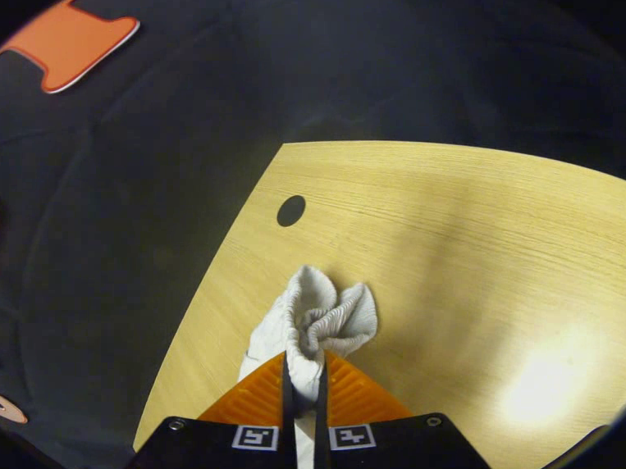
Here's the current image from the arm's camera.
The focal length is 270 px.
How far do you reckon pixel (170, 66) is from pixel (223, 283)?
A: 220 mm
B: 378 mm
B
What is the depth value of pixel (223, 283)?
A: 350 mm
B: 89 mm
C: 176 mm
A
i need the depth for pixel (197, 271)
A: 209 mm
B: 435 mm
B
